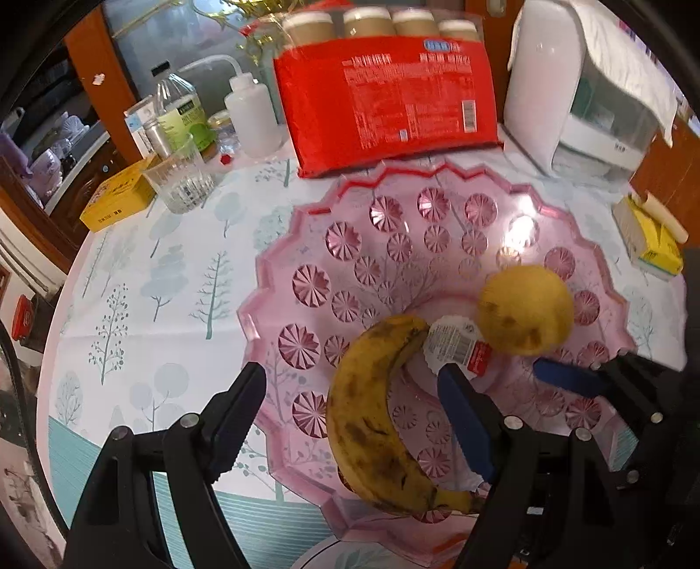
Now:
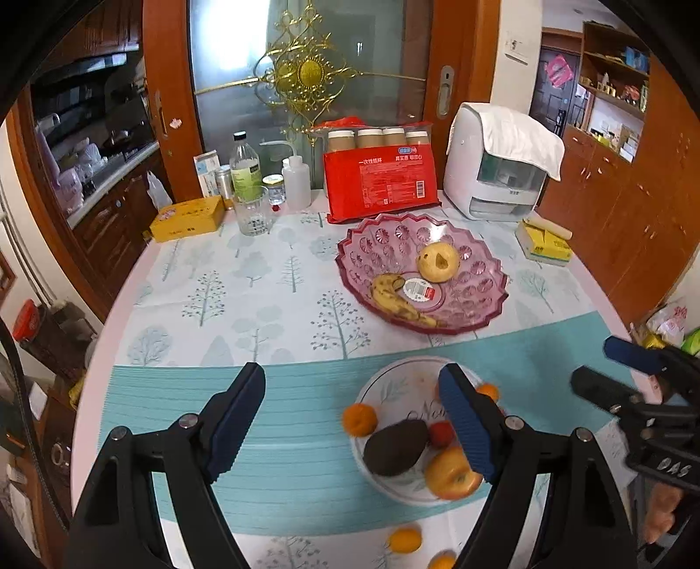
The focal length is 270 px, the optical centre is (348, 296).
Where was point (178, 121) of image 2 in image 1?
[101, 76]
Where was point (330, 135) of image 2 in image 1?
[287, 23]
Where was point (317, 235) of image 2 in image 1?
[275, 204]
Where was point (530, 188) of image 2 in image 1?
[635, 147]
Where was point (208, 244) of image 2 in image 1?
[133, 232]
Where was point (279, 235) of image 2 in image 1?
[217, 208]
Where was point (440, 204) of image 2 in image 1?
[501, 145]
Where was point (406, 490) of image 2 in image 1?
out of view
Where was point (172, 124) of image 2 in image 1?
[95, 81]
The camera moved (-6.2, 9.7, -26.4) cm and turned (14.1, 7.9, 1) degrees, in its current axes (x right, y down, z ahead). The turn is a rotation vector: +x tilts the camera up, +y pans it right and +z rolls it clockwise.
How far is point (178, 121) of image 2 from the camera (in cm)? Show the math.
In image 1: (101, 76)
Lens distortion: too large to triangulate
Depth ≈ 48.4 cm
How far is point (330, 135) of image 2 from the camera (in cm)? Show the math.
In image 1: (287, 23)
Lens distortion: too large to triangulate
Depth ≈ 48.2 cm
